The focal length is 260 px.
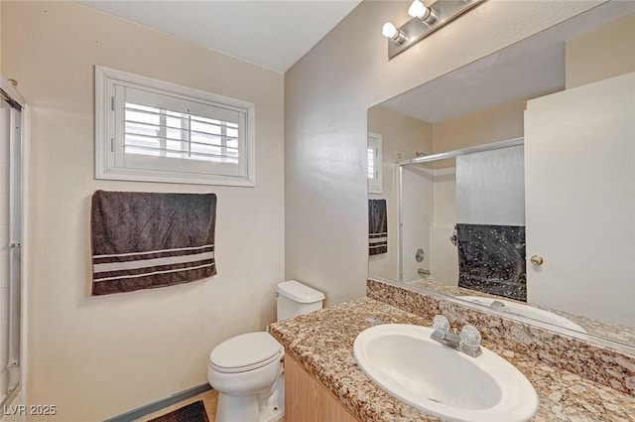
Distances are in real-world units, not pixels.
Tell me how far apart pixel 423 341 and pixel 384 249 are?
49 cm

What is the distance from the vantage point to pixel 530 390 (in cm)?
60

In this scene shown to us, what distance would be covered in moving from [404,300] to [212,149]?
1.50 m

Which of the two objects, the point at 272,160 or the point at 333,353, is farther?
the point at 272,160

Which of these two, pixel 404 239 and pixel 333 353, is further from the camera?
pixel 404 239

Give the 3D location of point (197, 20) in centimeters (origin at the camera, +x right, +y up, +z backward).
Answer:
(-69, 111, -151)

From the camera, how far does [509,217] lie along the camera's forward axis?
866 millimetres

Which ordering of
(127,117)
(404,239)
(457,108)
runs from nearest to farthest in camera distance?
(457,108)
(404,239)
(127,117)

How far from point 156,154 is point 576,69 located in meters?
1.91

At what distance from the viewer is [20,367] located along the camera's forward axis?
4.17 ft

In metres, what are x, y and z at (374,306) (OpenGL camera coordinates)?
(0.26, -0.44, -1.20)

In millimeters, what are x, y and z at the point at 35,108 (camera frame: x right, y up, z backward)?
(-1418, 513, -1311)

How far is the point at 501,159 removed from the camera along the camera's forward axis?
889 millimetres

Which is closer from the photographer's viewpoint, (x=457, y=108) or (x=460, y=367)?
(x=460, y=367)

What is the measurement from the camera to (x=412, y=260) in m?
1.19

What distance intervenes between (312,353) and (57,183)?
61.5 inches

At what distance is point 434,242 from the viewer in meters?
1.10

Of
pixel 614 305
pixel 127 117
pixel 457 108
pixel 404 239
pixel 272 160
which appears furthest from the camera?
pixel 272 160

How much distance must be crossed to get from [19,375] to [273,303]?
1351mm

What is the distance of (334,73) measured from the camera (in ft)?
5.09

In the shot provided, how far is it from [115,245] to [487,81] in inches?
74.8

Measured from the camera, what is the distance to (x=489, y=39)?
34.1 inches

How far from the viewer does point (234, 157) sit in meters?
1.87
